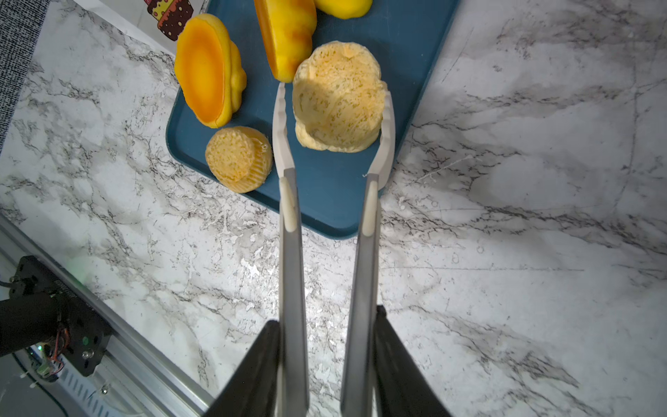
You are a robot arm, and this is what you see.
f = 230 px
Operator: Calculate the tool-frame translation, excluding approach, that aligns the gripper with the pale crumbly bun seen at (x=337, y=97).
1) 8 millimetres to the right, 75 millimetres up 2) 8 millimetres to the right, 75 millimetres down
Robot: 1)
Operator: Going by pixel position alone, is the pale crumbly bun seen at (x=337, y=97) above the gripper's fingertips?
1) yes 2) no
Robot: 1)
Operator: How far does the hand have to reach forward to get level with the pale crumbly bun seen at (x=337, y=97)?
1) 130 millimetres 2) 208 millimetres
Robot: 1)
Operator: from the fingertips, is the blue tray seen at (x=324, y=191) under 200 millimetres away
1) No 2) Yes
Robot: 2)
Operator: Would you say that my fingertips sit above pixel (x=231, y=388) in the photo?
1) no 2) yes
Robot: 2)
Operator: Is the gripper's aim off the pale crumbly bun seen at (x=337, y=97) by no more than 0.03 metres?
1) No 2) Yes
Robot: 1)
